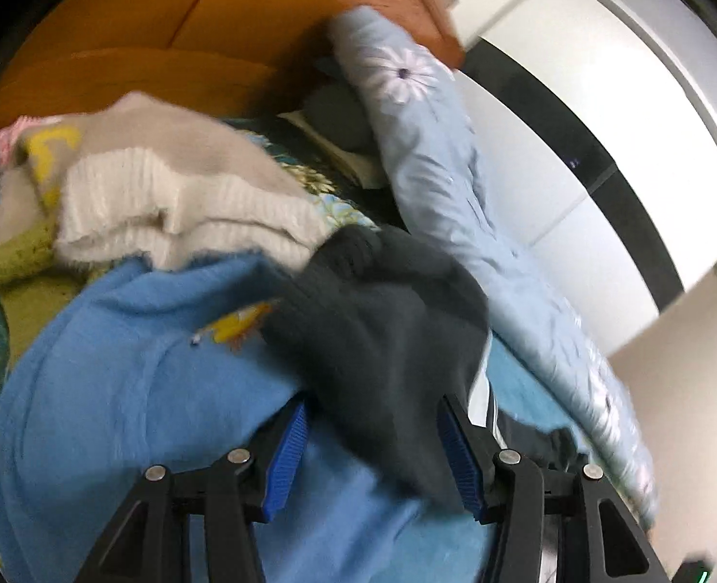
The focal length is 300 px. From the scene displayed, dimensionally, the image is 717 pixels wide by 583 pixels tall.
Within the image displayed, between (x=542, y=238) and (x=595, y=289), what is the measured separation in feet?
1.594

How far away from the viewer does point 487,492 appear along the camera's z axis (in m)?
0.058

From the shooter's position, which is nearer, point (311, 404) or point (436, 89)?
point (311, 404)

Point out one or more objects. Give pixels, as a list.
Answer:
- cream knit [171, 207]
- blue sweater [138, 391]

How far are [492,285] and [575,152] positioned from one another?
4.531ft

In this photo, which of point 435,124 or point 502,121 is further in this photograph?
point 502,121

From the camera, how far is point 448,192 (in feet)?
1.558

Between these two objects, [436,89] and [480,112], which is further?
[480,112]

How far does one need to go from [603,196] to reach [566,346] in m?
1.236

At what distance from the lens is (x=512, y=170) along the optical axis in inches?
54.21

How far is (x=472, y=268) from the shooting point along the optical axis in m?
0.486

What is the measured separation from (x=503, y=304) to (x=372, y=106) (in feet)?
1.338

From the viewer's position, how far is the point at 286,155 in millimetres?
468

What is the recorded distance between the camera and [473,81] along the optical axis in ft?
4.129

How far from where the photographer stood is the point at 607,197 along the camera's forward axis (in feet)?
3.865

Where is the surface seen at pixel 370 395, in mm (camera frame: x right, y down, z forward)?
(4, 39, 108)

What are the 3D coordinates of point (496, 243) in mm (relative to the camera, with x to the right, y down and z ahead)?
(337, -124, 674)

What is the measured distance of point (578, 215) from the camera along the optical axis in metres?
1.304
